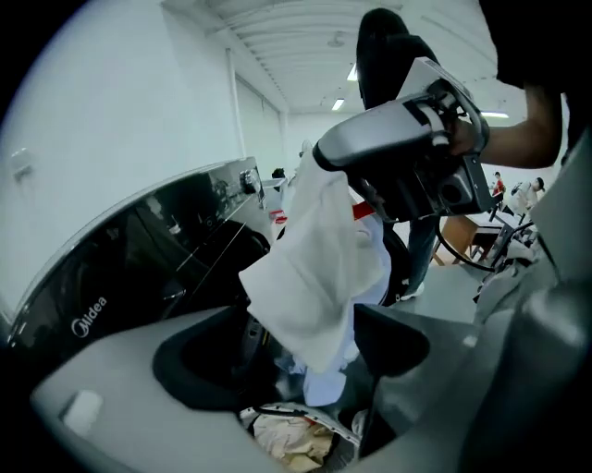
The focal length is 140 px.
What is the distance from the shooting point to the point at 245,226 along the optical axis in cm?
32.2

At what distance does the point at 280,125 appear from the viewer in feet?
12.936

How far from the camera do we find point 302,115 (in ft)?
13.844

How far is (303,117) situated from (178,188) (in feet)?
19.928

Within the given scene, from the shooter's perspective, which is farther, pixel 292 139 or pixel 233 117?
pixel 292 139

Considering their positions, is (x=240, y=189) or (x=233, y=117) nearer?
(x=240, y=189)

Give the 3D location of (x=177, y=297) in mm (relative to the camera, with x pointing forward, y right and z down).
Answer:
(133, -150, 75)

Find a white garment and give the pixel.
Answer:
(319, 259)

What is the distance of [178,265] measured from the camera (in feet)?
0.459

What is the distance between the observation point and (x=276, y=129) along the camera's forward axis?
351.2 cm

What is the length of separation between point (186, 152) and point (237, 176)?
973 mm

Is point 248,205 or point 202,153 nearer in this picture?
point 248,205

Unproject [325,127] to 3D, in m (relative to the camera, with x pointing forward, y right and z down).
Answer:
(4.322, 0.999, -4.090)

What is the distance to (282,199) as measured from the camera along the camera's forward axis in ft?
5.373

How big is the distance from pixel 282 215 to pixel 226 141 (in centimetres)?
111.6

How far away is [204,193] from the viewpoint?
186mm

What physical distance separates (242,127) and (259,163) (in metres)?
0.817

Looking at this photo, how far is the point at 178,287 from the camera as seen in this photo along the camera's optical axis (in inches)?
5.38
